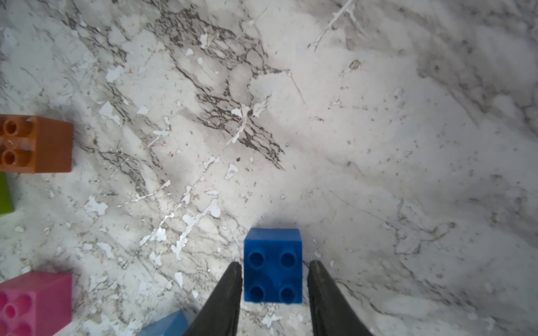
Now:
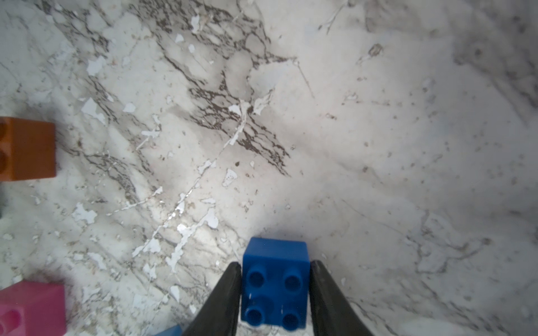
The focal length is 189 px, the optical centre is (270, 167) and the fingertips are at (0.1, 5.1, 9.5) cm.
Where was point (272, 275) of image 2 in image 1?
[270, 257]
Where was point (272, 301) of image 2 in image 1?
[271, 280]
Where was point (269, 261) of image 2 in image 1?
[267, 244]
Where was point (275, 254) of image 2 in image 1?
[272, 239]
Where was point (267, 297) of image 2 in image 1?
[266, 276]
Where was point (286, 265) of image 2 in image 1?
[282, 246]
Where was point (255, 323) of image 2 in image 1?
[257, 300]
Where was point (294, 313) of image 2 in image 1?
[291, 286]
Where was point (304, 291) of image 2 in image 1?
[299, 266]
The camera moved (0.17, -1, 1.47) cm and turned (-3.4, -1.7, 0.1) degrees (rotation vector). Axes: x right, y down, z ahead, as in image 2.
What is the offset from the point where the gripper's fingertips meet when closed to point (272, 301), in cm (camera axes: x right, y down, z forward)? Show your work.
In image 1: (271, 280)
Lens distortion: small
Without the rotation = (271, 280) rotated by (3.4, 1.7, -0.1) degrees = (277, 265)
Disparity in y = 265 - 301 = -36 px
Pixels from centre = 265 - 167 = 98 px
Depth = (focal length * move down - pixels from centre * move ahead) / disparity = (189 * (-1) - 98 * 1.47) / (-36) = (-189 - 144.06) / (-36) = -333.06 / (-36) = 9.3 cm
Right of the camera ≈ 0.1 cm
Down from the camera ≈ 6.2 cm
From the fingertips = (right, down, depth) - fingertips = (0.1, 6.2, 9.3) - (0.1, 5.1, 9.5) = (0.0, 1.1, -0.2) cm
Between the fingers? yes
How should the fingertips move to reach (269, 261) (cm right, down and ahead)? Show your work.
In image 1: (267, 244)
Lens distortion: small
Without the rotation = (267, 244) rotated by (3.4, 1.7, -0.1) degrees = (273, 231)
Disparity in y = 231 - 261 = -30 px
Pixels from centre = 231 - 167 = 64 px
Depth = (focal length * move down - pixels from centre * move ahead) / disparity = (189 * (-1) - 64 * 1.47) / (-30) = (-189 - 94.08) / (-30) = -283.08 / (-30) = 9.4 cm
Right of the camera ≈ -0.1 cm
Down from the camera ≈ 4.4 cm
From the fingertips = (right, down, depth) - fingertips = (-0.1, 4.4, 9.4) - (0.1, 5.1, 9.5) = (-0.2, -0.7, -0.1) cm
Between the fingers? yes
